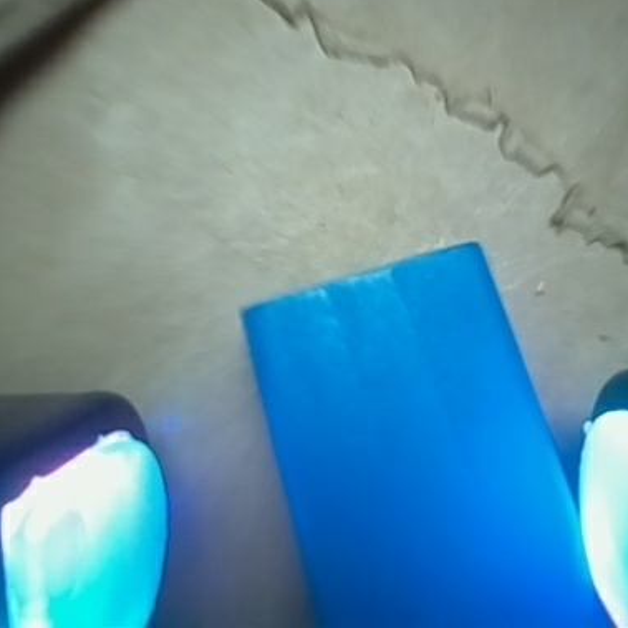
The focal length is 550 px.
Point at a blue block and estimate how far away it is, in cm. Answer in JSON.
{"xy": [431, 502], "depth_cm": 5.7}
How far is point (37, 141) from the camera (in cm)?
7.6
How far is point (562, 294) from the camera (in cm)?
7.5
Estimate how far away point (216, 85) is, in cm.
8.1
